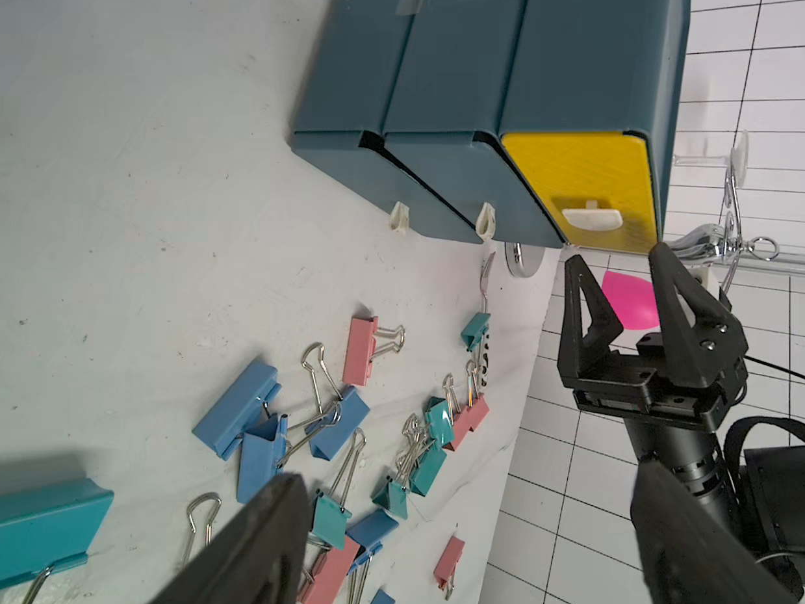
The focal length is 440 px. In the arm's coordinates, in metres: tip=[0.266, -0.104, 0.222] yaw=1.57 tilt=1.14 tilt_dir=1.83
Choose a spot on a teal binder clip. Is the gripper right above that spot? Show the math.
Teal binder clip: at (1, 541)
Going straight down, the gripper lands at: (10, 320)
Error right in the picture ≈ -0.022 m
Error up in the picture ≈ -0.073 m
Picture right, in the arm's axes = (cos(yaw), sin(yaw)) = (cos(1.57), sin(1.57)) = (0.001, 1.000)
Picture up, in the arm's axes = (-sin(yaw), cos(yaw)) = (-1.000, 0.001)
Move = error right × picture right + error up × picture up = -0.022 × (0.001, 1.000) + (-0.073) × (-1.000, 0.001) = (0.073, -0.022) m
Goal = tip + move = (0.266, -0.104) + (0.073, -0.022) = (0.339, -0.126) m
Length of the move = √(0.073² + (-0.022)²) = 0.076 m
Lined up (within 0.02 m)? 0.076 ≥ 0.02, so no
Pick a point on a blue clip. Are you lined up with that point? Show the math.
Blue clip: at (235, 411)
Going straight down, the gripper lands at: (10, 320)
Error right in the picture ≈ 0.081 m
Error up in the picture ≈ -0.083 m
Picture right, in the arm's axes = (cos(yaw), sin(yaw)) = (cos(1.57), sin(1.57)) = (0.001, 1.000)
Picture up, in the arm's axes = (-sin(yaw), cos(yaw)) = (-1.000, 0.001)
Move = error right × picture right + error up × picture up = 0.081 × (0.001, 1.000) + (-0.083) × (-1.000, 0.001) = (0.083, 0.081) m
Goal = tip + move = (0.266, -0.104) + (0.083, 0.081) = (0.349, -0.023) m
Length of the move = √(0.083² + 0.081²) = 0.116 m
Lined up (within 0.02 m)? 0.116 ≥ 0.02, so no
